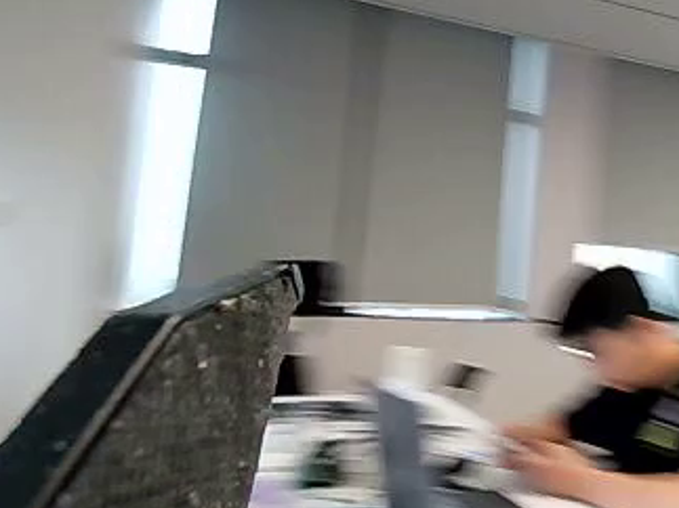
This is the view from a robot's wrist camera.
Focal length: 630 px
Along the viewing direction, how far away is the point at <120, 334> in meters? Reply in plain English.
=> Its depth is about 0.07 meters.
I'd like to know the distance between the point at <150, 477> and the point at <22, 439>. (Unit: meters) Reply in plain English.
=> Estimated: 0.01 meters.
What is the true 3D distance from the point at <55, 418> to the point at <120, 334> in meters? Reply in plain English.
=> I get 0.01 meters.
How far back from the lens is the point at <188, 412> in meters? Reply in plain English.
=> Depth: 0.07 meters.
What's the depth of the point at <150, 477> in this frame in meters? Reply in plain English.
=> Approximately 0.07 meters.
